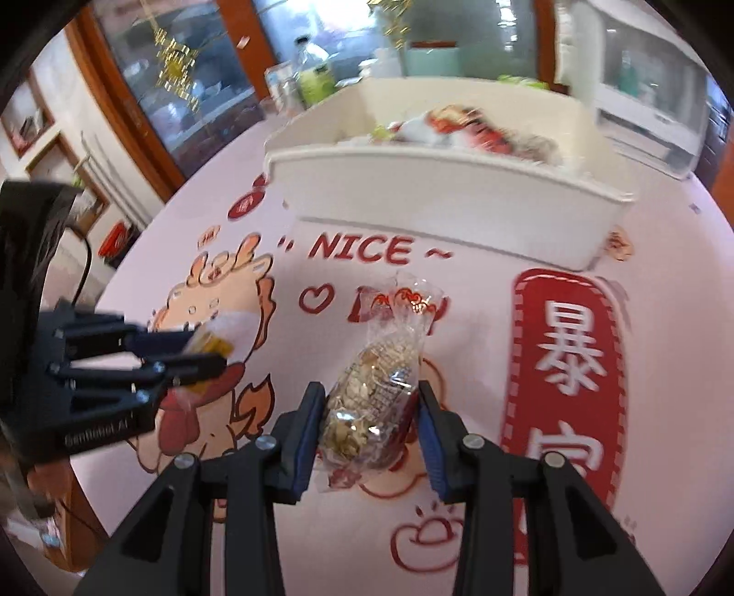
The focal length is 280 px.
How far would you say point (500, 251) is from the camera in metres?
0.206

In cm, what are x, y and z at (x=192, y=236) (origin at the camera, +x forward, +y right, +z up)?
(33.4, -25.0, 11.4)

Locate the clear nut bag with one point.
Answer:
[381,394]

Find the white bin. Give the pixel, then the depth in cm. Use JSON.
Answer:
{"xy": [459, 202], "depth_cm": 17.9}

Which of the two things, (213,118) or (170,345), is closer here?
(170,345)

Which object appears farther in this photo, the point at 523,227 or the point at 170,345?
the point at 523,227

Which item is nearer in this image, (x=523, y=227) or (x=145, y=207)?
(x=523, y=227)

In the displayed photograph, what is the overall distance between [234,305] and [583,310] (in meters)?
0.294

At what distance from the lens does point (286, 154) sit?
0.636 ft

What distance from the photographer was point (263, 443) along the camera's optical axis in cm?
7.6

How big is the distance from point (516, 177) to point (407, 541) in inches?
8.75

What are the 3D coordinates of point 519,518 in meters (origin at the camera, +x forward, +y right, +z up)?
(0.111, 0.087, -0.116)

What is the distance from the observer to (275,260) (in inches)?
10.12

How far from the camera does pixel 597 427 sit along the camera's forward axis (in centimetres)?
12.3

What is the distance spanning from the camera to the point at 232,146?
536 millimetres

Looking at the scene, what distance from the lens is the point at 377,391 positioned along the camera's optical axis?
102 mm

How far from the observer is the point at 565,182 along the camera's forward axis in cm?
12.0

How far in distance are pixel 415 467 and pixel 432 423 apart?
7.3cm

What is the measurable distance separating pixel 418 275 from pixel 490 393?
10.3cm
